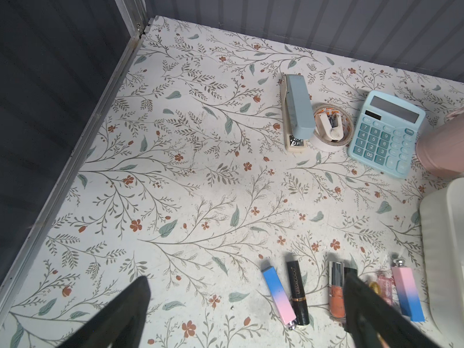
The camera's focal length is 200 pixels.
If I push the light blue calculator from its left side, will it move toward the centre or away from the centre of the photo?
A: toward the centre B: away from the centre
B
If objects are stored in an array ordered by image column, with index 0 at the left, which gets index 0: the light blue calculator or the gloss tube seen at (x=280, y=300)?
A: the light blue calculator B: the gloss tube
B
